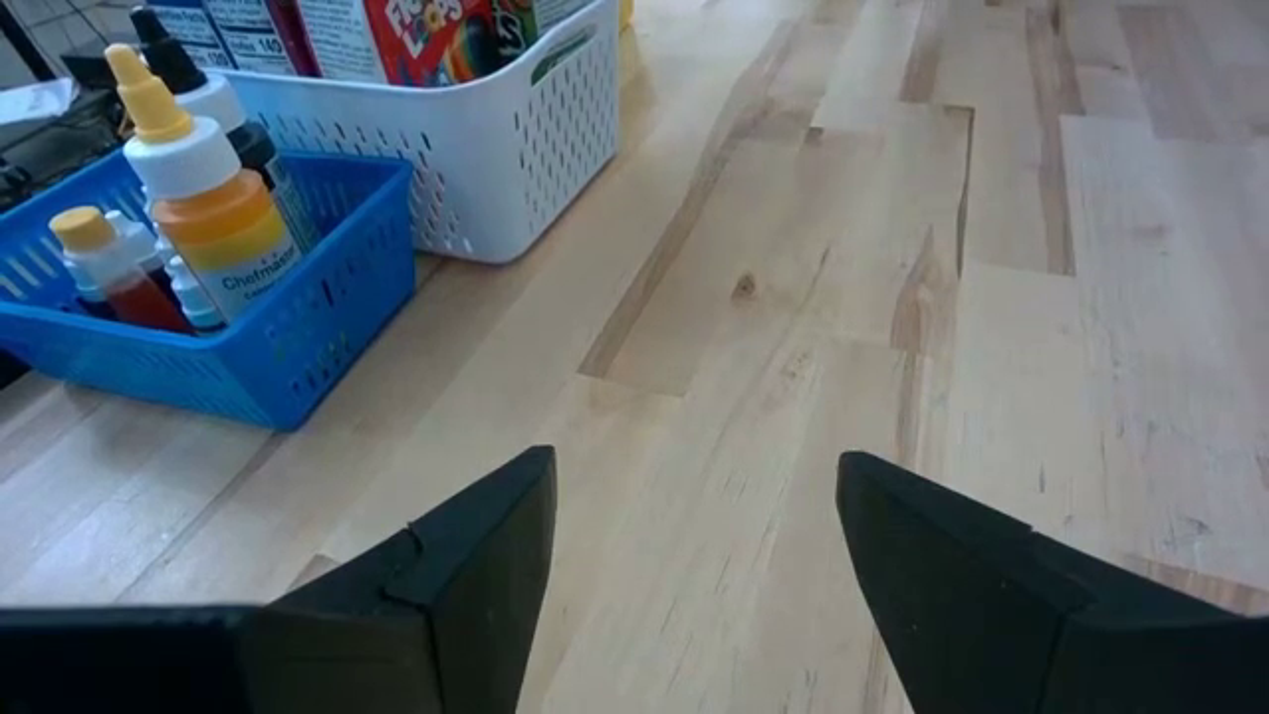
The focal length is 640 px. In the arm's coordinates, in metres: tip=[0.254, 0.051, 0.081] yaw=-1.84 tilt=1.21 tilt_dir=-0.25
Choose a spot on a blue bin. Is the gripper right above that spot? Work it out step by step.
Blue bin: at (252, 375)
Going straight down, the gripper lands at: (695, 681)
Gap right in the picture: about -0.138 m
Gap up in the picture: about 0.082 m
Picture right, in the arm's axes = (cos(yaw), sin(yaw)) = (cos(-1.84), sin(-1.84)) = (-0.266, -0.964)
Picture up, in the arm's axes = (-sin(yaw), cos(yaw)) = (0.964, -0.266)
Move = gap right * picture right + gap up * picture up = -0.138 * (-0.266, -0.964) + 0.082 * (0.964, -0.266) = (0.116, 0.111) m
Goal = tip + move = (0.254, 0.051) + (0.116, 0.111) = (0.370, 0.162) m
Length of the move = sqrt(0.116^2 + 0.111^2) = 0.161 m
Lined up (within 0.02 m)? 0.161 >= 0.02, so no
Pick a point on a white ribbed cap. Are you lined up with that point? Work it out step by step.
White ribbed cap: at (183, 167)
Going straight down, the gripper lands at: (695, 681)
Gap right in the picture: about -0.149 m
Gap up in the picture: about 0.114 m
Picture right, in the arm's axes = (cos(yaw), sin(yaw)) = (cos(-1.84), sin(-1.84)) = (-0.266, -0.964)
Picture up, in the arm's axes = (-sin(yaw), cos(yaw)) = (0.964, -0.266)
Move = gap right * picture right + gap up * picture up = -0.149 * (-0.266, -0.964) + 0.114 * (0.964, -0.266) = (0.150, 0.113) m
Goal = tip + move = (0.254, 0.051) + (0.150, 0.113) = (0.404, 0.164) m
Length of the move = sqrt(0.150^2 + 0.113^2) = 0.188 m
Lined up (within 0.02 m)? 0.188 >= 0.02, so no
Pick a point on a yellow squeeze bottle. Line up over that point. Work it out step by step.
Yellow squeeze bottle: at (213, 211)
Going straight down, the gripper lands at: (695, 681)
Gap right in the picture: about -0.146 m
Gap up in the picture: about 0.113 m
Picture right, in the arm's axes = (cos(yaw), sin(yaw)) = (cos(-1.84), sin(-1.84)) = (-0.266, -0.964)
Picture up, in the arm's axes = (-sin(yaw), cos(yaw)) = (0.964, -0.266)
Move = gap right * picture right + gap up * picture up = -0.146 * (-0.266, -0.964) + 0.113 * (0.964, -0.266) = (0.148, 0.111) m
Goal = tip + move = (0.254, 0.051) + (0.148, 0.111) = (0.402, 0.162) m
Length of the move = sqrt(0.148^2 + 0.111^2) = 0.185 m
Lined up before moving (within 0.02 m)? 0.185 >= 0.02, so no
